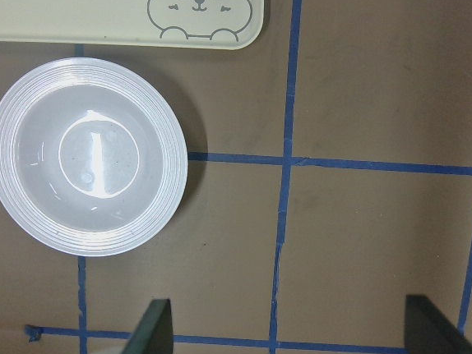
- the plate at pixel <90, 158> position wrt fingertips: left 20.9 cm, up 3.6 cm, forward 29.4 cm
